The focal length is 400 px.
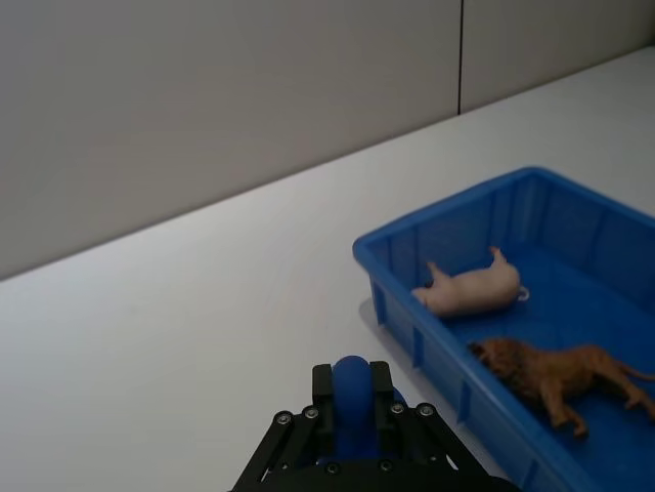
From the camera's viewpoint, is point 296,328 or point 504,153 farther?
point 504,153

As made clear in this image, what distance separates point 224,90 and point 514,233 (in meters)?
0.325

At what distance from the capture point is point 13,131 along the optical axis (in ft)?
1.178

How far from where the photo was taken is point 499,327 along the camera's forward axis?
0.281 metres

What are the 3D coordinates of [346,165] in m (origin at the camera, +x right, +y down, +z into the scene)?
(0.022, -0.094, 0.513)

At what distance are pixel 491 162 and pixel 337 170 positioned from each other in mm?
185

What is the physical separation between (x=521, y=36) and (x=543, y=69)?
0.086m

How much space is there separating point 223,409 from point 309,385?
5.8cm

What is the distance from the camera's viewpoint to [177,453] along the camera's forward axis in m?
0.244

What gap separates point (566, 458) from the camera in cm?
15.7

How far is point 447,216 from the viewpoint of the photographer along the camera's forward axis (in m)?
0.289

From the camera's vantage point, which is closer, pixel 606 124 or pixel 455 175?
pixel 455 175

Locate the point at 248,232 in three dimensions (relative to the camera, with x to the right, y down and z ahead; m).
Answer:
(-0.085, -0.008, 0.424)

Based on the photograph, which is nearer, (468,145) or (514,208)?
(514,208)

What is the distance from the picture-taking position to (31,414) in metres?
0.277

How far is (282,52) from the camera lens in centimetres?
44.4

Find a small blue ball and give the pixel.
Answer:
(353,381)

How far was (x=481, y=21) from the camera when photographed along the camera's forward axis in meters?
0.541
